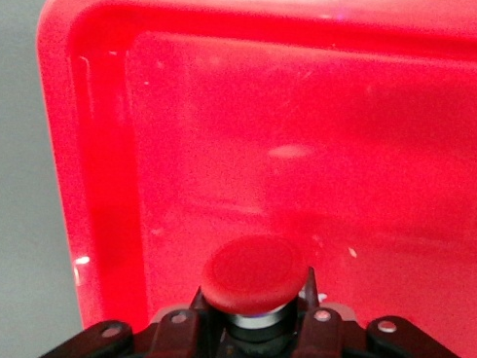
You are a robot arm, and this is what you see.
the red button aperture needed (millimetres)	36
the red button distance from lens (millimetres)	130
